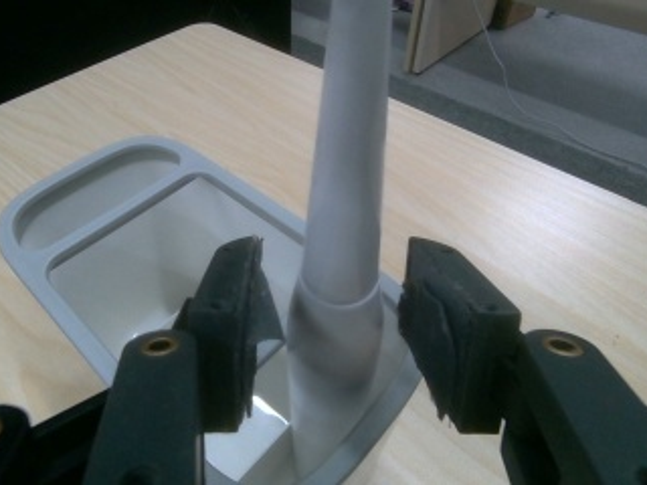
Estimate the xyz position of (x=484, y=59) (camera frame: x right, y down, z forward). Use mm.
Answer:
(687, -787, 1933)

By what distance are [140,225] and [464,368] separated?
13.1 cm

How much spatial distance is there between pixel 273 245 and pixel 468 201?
0.663ft

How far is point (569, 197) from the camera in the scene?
0.332m

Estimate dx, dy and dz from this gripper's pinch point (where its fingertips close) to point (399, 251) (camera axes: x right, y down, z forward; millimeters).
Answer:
(48, -1, 180)

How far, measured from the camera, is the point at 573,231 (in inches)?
12.18

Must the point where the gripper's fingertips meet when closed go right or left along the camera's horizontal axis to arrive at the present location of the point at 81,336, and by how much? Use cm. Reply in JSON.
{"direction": "left", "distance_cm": 6.9}

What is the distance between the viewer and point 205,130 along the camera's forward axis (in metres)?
0.375

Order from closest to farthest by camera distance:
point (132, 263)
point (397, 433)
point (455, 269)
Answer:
point (455, 269), point (132, 263), point (397, 433)

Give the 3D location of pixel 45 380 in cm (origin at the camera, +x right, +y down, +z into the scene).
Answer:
(-15.0, 7.5, 22.6)

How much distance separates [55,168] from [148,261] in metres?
0.222

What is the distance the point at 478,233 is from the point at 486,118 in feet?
4.921

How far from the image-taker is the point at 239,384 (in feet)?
0.240

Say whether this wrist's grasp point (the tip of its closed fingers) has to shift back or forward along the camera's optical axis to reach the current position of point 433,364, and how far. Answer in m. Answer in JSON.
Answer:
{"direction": "back", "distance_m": 0.027}

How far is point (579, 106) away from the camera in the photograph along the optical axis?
171.7 centimetres

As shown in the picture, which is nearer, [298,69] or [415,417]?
[415,417]

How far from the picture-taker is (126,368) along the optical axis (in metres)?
0.061

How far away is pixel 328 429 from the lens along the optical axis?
12.0cm

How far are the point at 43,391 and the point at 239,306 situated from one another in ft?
0.694

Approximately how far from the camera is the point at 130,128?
37.5 cm

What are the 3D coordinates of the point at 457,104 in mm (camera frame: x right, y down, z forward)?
(509, -529, 1711)

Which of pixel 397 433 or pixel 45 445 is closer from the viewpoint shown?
pixel 45 445

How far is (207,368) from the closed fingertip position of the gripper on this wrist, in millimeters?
48

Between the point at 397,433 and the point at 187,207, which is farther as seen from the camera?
the point at 397,433

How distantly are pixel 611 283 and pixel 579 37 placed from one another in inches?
89.33

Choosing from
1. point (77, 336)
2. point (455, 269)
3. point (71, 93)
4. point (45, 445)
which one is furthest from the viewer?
point (71, 93)

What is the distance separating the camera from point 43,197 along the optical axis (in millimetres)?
160
